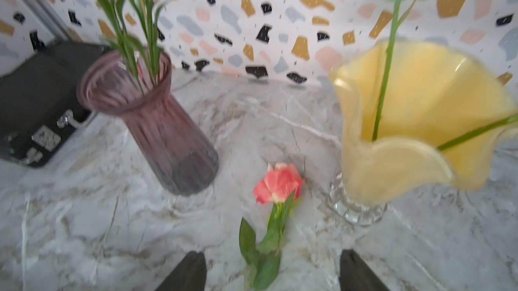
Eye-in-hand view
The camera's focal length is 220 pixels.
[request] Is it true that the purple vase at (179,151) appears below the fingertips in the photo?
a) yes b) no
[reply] b)
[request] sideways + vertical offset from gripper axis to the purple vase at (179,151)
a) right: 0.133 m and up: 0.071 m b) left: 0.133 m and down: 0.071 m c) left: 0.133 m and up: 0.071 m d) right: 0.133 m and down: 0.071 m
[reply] b)
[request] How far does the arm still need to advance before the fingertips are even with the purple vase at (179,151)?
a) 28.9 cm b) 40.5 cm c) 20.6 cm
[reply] c)
